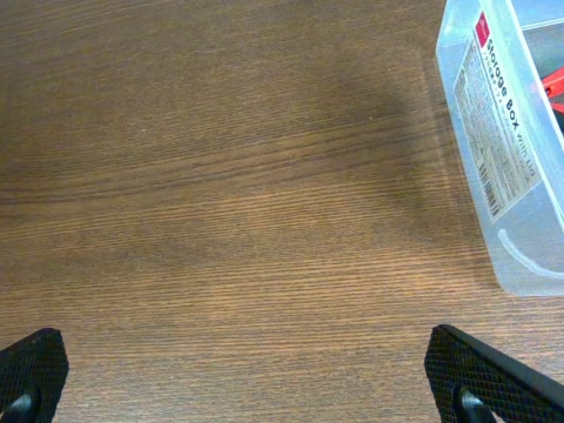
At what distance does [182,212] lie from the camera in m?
0.25

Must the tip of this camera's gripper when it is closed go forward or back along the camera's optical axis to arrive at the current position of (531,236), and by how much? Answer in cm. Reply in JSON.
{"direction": "forward", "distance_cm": 5.8}

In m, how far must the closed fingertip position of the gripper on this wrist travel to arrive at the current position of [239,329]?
0.13

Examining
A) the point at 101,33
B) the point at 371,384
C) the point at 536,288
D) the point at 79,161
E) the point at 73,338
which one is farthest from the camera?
the point at 101,33

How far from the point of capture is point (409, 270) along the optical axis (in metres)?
0.22

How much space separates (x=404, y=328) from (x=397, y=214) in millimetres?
64

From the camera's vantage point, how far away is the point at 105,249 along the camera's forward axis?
24.5 cm

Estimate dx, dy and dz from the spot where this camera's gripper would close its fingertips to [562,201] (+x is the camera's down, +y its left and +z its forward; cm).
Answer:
(-3.7, -9.4, 2.8)

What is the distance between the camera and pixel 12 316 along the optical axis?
0.24 metres

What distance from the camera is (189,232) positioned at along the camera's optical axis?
24.1cm

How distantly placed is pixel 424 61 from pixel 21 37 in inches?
13.37

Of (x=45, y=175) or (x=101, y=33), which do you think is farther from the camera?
(x=101, y=33)

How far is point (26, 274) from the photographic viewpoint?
0.25 m

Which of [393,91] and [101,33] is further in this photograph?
[101,33]

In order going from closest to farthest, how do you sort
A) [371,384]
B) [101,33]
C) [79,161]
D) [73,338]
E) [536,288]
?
[536,288]
[371,384]
[73,338]
[79,161]
[101,33]

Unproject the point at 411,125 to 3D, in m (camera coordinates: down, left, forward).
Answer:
(-0.054, -0.080, 0.244)

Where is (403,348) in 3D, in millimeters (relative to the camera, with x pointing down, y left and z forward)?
(72, -63, 205)

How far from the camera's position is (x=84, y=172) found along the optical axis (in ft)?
0.88

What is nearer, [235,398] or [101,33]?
[235,398]

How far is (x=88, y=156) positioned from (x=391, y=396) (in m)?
0.25

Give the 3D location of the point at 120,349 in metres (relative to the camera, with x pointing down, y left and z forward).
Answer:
(0.084, 0.099, 0.224)

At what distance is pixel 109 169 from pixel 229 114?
0.311ft

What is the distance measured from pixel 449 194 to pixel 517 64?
0.337 feet

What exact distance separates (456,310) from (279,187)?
12.0cm

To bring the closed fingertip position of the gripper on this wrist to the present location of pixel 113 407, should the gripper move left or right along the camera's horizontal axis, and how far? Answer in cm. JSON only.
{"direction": "left", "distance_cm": 8.9}

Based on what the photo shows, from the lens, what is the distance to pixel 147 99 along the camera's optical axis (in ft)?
0.92

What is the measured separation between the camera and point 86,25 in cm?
31.5
